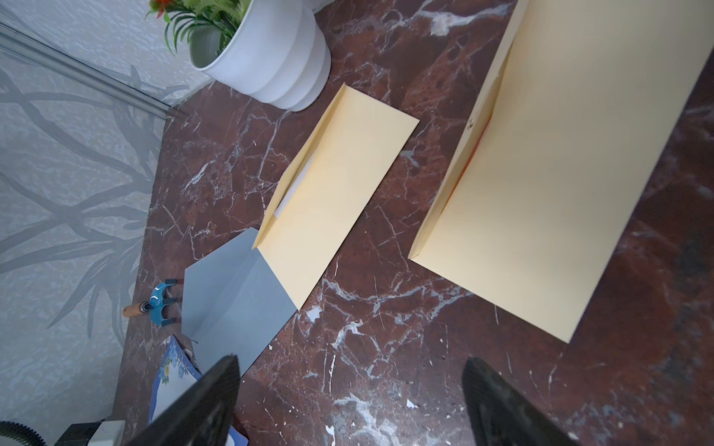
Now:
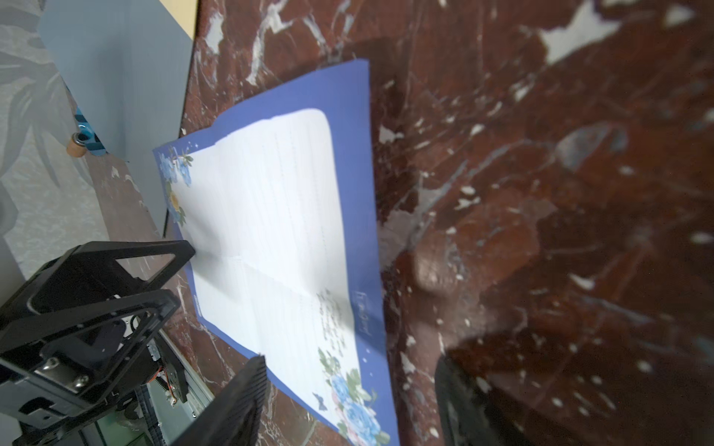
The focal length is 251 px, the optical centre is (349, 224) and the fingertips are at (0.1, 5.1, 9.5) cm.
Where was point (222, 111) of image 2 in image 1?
[308, 350]
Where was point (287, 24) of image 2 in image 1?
[361, 334]
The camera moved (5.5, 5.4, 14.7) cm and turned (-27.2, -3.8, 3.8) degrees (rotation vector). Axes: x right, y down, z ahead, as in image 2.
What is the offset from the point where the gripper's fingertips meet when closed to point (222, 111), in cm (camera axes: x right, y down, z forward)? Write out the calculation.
In image 1: (308, 350)
Lens distortion: small, but non-square pixels can throw off triangulation
Depth by eye ≈ 14.7 cm
Right of the camera ≈ -7.4 cm
Down from the camera ≈ -6.2 cm
Offset = (right, down, depth) - fingertips = (-7.4, -6.2, 14.7) - (0.1, 5.1, 9.5) = (-7.5, -11.3, 5.2) cm
If I closed now, would that point be between the fingertips? no
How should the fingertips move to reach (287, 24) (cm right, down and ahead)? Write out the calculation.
In image 1: (361, 334)
Lens distortion: small, but non-square pixels can throw off triangulation
Depth by eye ≈ 10.4 cm
Right of the camera ≈ -2.6 cm
Down from the camera ≈ -7.8 cm
Offset = (right, down, depth) - fingertips = (-2.6, -7.8, 10.4) - (0.1, 5.1, 9.5) = (-2.7, -12.9, 0.9) cm
If I closed now, would that point be between the fingertips? no
